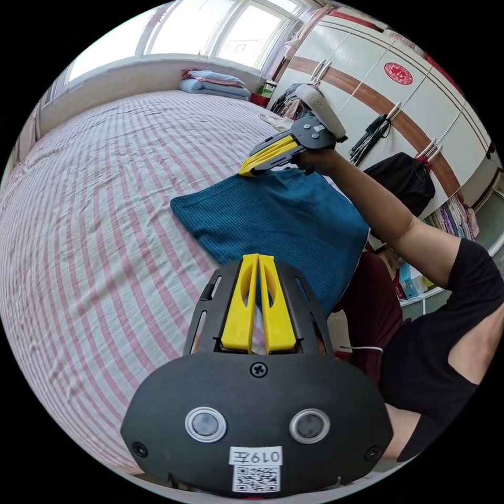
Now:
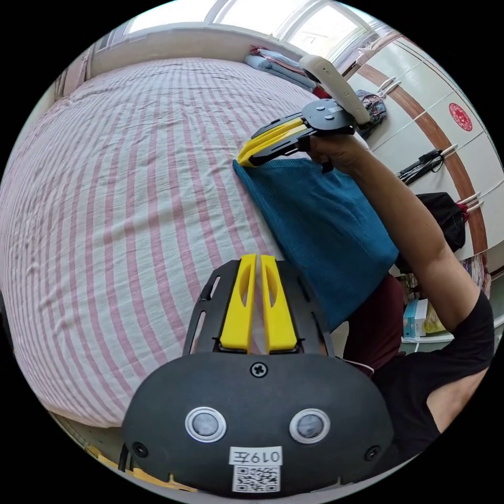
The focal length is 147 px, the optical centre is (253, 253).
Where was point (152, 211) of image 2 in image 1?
[108, 276]
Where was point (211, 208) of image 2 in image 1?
[157, 258]
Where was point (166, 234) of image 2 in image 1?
[124, 294]
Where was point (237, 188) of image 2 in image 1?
[177, 229]
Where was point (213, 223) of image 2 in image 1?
[163, 271]
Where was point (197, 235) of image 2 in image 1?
[151, 288]
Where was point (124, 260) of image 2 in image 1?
[98, 327]
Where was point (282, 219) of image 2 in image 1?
[226, 246]
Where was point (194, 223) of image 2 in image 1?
[146, 277]
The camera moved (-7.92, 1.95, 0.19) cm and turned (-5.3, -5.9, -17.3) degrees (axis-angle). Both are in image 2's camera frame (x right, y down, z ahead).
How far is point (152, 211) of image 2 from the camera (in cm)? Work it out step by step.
In image 1: (108, 276)
Lens distortion: too large to triangulate
Depth ~ 24.5 cm
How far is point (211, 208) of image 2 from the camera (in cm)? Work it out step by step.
In image 1: (157, 258)
Lens distortion: too large to triangulate
Depth ~ 29.3 cm
